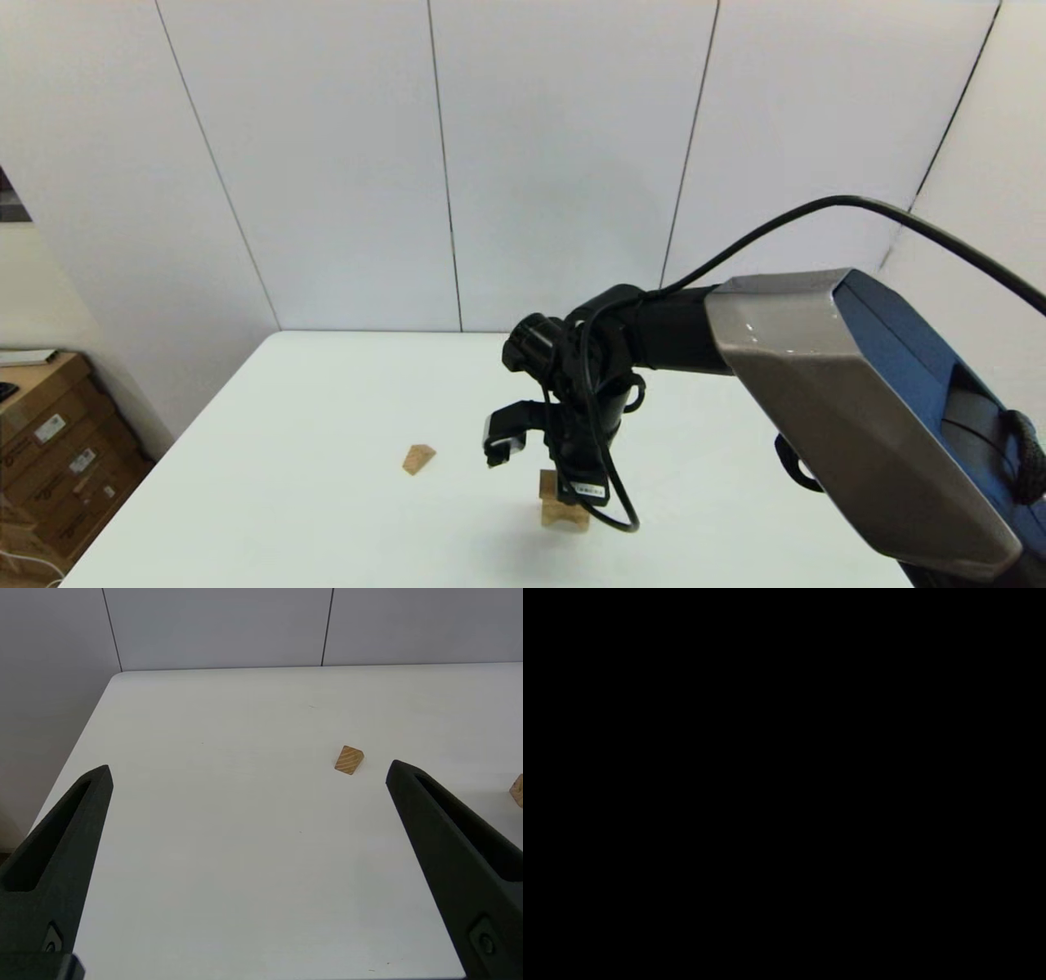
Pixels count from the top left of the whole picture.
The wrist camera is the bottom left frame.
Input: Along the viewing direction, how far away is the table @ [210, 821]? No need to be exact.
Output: It's roughly 42 cm from the lens.
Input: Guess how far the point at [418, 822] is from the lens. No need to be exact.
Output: Approximately 11 cm.
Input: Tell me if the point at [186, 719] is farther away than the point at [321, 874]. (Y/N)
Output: Y
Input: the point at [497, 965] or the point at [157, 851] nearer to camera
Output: The closer one is the point at [497, 965].
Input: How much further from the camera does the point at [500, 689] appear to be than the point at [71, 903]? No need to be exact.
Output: About 61 cm further away.
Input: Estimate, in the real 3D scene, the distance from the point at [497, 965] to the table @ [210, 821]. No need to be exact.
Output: Estimated: 36 cm.
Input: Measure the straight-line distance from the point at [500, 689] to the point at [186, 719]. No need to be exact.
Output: Just about 55 cm.
